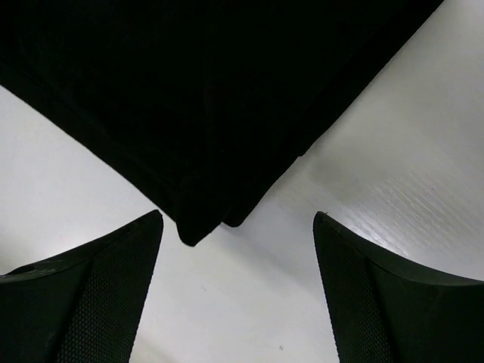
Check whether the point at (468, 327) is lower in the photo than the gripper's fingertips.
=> Yes.
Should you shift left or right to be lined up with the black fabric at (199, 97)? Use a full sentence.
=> To center on the black fabric at (199, 97), the arm must translate left.
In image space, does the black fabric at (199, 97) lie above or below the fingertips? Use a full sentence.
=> In the image, the black fabric at (199, 97) is above the fingertips.
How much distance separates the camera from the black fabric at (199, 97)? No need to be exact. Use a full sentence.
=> The camera depth at the black fabric at (199, 97) is 15 centimetres.
